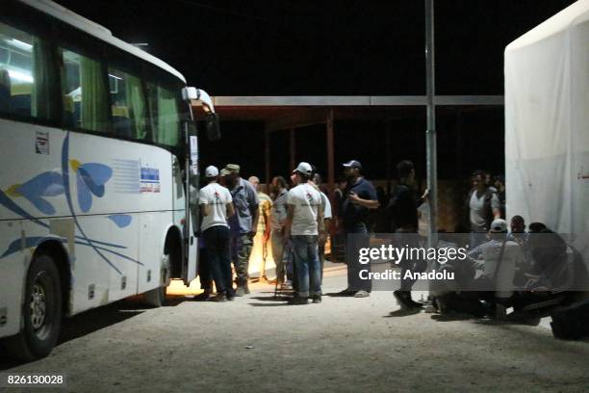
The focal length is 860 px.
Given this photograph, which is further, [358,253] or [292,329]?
[358,253]

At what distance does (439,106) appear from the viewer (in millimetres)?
19891

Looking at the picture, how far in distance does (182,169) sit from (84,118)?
3.57 meters

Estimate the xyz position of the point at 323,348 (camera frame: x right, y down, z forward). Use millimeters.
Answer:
(288, 1488, 8406)

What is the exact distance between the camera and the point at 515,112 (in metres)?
11.9

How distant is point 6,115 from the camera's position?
7152 mm

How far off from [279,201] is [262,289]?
1.48 m

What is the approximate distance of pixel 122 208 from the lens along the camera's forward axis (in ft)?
32.7

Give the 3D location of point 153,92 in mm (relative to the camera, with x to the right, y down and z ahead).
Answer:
(-1875, -1376, 11391)

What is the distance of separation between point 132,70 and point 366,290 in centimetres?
472

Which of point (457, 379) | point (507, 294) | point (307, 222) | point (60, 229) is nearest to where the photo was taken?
point (457, 379)

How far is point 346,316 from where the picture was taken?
35.0 feet

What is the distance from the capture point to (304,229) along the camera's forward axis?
11875mm

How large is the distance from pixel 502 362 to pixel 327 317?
3.36m

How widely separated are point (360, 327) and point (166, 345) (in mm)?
2335

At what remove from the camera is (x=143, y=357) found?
7949 mm

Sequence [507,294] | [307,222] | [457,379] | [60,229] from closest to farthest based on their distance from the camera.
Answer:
[457,379] < [60,229] < [507,294] < [307,222]

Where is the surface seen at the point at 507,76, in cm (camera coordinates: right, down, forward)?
(305, -171, 1226)

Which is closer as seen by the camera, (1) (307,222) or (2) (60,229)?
(2) (60,229)

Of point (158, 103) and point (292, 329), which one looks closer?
point (292, 329)

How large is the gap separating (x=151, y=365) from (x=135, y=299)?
5.46 meters

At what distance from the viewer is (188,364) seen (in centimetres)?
759

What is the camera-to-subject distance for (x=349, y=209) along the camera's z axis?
12.6 m
